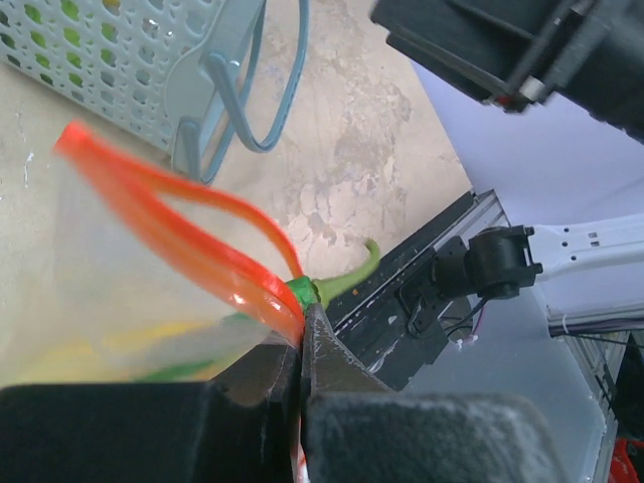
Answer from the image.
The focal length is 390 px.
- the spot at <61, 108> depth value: 33.2 centimeters
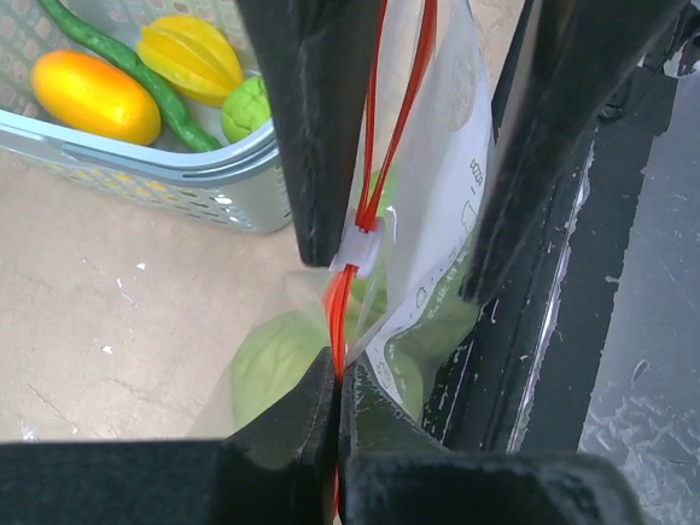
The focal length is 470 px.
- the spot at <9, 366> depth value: 37.5 centimeters
